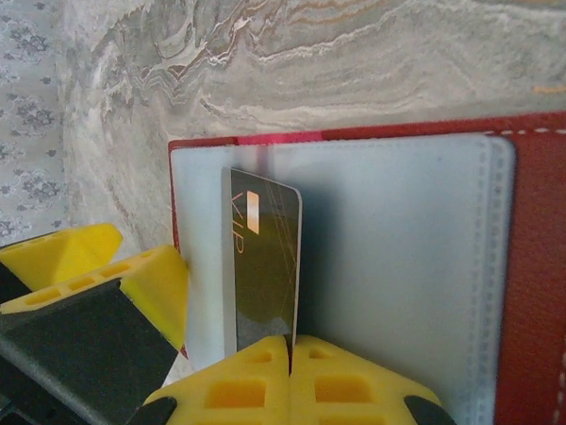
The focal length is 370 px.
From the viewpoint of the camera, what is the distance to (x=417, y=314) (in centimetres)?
7.6

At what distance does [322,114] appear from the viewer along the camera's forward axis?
9.7 centimetres

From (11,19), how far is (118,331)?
66.2cm

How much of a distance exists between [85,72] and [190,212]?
29.1 cm

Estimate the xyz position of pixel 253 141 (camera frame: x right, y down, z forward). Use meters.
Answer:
(-0.010, -0.024, 0.123)

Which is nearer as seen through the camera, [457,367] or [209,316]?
[457,367]

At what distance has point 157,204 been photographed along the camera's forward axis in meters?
0.21

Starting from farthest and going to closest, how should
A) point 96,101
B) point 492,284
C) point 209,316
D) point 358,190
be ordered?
point 96,101
point 209,316
point 358,190
point 492,284

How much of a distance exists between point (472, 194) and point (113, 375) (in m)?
0.12

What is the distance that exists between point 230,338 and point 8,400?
0.07 metres

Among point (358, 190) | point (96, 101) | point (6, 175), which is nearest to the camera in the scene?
point (358, 190)

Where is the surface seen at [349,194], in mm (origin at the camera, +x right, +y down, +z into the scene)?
(16, -4, 87)

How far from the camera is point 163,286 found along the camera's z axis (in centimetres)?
13.7

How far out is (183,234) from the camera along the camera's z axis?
0.17 meters

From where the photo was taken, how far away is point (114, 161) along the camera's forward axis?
28.9cm

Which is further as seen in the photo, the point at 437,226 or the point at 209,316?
the point at 209,316

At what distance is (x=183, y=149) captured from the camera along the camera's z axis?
166 millimetres

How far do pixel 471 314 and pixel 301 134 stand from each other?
62mm

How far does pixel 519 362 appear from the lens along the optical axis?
6.1cm

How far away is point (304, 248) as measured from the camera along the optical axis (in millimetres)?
101

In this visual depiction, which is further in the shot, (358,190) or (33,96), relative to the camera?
(33,96)

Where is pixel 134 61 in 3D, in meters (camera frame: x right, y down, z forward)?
(-0.092, -0.093, 0.228)

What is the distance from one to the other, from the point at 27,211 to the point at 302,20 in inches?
24.67
